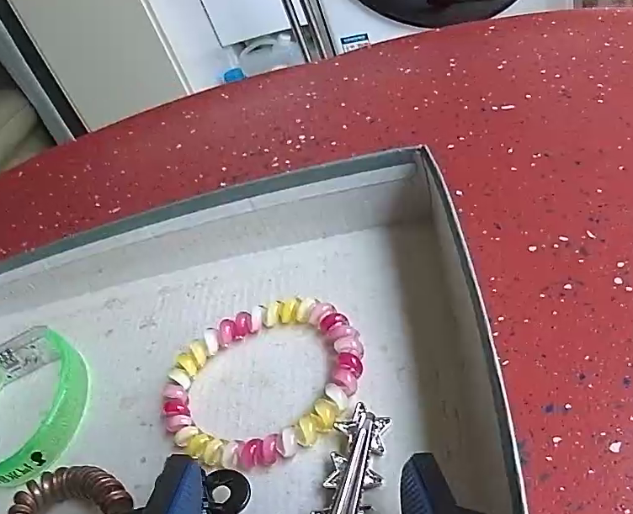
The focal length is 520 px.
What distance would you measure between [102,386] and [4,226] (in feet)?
0.750

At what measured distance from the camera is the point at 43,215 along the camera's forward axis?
0.333 m

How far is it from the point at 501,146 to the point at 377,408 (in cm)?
14.9

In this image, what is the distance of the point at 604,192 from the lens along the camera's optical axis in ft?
0.660

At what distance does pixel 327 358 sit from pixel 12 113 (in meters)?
1.076

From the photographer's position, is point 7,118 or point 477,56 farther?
point 7,118

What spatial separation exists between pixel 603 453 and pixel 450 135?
0.174m

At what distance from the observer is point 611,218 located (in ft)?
0.625

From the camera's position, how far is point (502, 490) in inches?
4.32

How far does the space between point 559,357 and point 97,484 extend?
0.158 meters

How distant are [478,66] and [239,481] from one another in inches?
10.95

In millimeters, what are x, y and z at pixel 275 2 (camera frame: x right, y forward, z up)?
(-92, 1150, 625)

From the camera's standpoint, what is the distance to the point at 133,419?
0.181 metres

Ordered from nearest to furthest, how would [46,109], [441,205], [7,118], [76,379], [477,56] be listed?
[441,205], [76,379], [477,56], [7,118], [46,109]

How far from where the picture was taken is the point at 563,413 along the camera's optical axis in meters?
0.143

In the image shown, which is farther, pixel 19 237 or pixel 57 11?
pixel 57 11

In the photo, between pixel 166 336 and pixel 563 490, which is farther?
pixel 166 336

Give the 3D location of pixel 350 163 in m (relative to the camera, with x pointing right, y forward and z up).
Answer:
(0.013, 0.198, 0.036)

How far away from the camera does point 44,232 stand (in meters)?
0.314

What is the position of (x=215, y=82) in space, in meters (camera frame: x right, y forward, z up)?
(-0.231, 1.153, 0.414)

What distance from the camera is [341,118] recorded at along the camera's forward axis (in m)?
0.295

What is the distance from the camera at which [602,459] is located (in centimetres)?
12.8

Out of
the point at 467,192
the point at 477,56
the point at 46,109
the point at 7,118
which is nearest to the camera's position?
the point at 467,192
